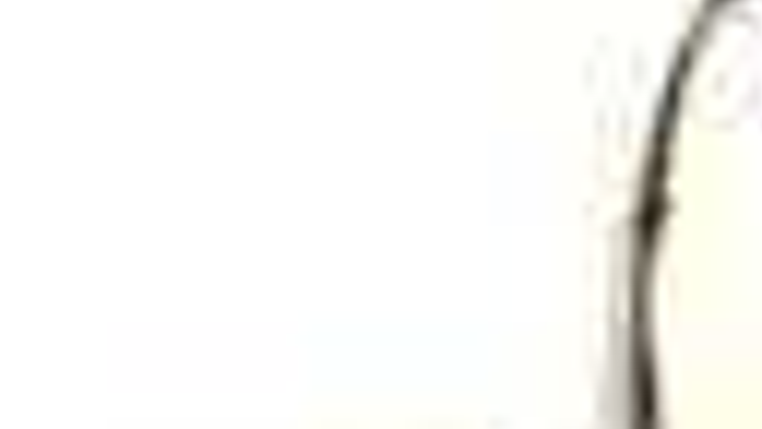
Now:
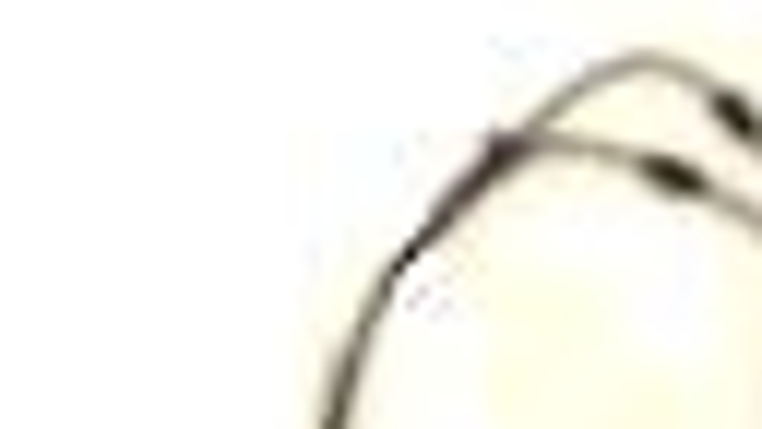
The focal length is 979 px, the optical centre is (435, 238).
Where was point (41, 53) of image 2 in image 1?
out of view
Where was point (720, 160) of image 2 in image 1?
out of view
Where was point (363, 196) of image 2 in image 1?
out of view
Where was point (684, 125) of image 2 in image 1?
out of view
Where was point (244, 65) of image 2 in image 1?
out of view
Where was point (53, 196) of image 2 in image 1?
out of view
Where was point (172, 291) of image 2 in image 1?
out of view
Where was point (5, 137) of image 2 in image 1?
out of view
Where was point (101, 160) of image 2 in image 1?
out of view
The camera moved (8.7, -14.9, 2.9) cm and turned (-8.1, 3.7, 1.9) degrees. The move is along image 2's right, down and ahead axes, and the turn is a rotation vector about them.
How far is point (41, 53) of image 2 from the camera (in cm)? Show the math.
In image 1: out of view, so can't triangulate
Depth by eye: about 30.2 cm
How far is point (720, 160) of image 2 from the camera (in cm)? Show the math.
In image 1: out of view, so can't triangulate
Depth by eye: about 38.0 cm
